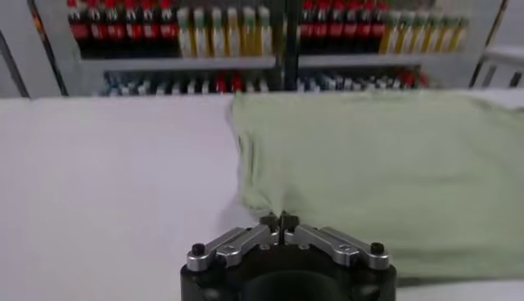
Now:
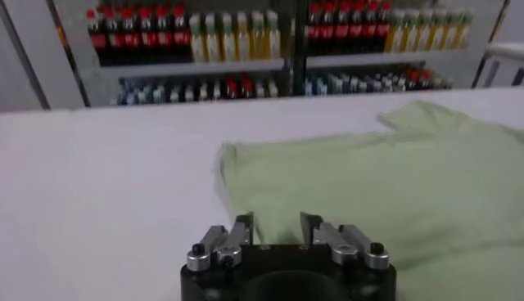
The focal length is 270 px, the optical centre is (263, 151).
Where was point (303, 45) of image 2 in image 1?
[295, 43]
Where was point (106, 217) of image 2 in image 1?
[44, 220]
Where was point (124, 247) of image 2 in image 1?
[58, 258]
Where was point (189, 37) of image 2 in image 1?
[176, 30]
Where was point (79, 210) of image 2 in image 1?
[13, 212]
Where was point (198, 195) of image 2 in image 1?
[158, 196]
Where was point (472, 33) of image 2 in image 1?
[469, 36]
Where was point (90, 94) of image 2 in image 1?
[70, 88]
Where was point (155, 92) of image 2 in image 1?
[140, 88]
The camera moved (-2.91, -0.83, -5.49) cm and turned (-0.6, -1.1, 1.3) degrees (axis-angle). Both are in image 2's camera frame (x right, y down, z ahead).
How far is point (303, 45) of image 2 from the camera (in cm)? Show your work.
Same point in image 1: (295, 43)
Lens distortion: small
Without the rotation = (295, 43) rotated by (0.6, 1.1, -1.3) degrees = (298, 39)
Parallax in y = 39 - 45 = -6 px, too small to triangulate
Estimated depth: about 119.2 cm
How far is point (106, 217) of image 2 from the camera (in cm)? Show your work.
Same point in image 1: (44, 220)
Lens distortion: small
Without the rotation = (44, 220) rotated by (0.6, 1.1, -1.3) degrees = (55, 221)
Parallax in x = 55 - 106 = -51 px
Pixels from centre = 55 - 263 = -208 px
Depth = (focal length * move right - pixels from centre * move ahead) / parallax = (270 * (-2.91) - (-208) * (-5.49)) / (-51) = (-785.7 - 1141.92) / (-51) = -1927.62 / (-51) = 37.8 cm
